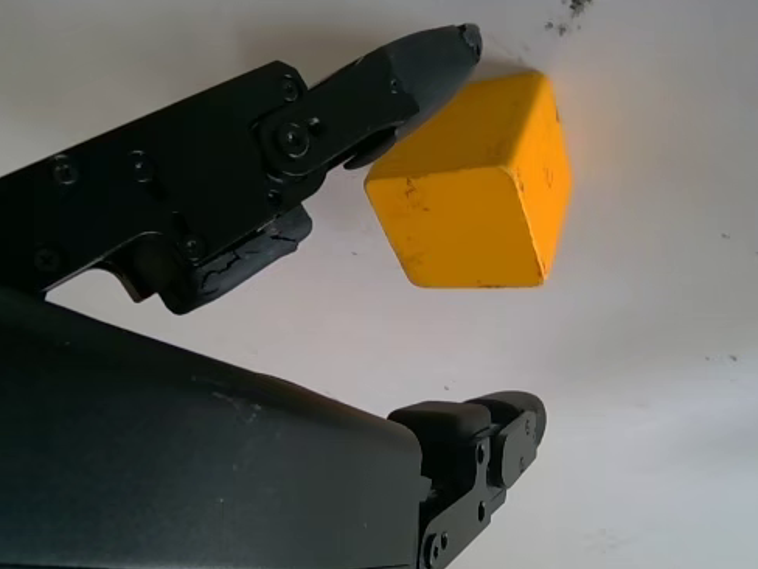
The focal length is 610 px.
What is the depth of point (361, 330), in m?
0.344
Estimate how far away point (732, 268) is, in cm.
21.9
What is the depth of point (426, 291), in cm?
29.8
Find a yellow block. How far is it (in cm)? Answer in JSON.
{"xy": [469, 195], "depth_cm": 17.8}
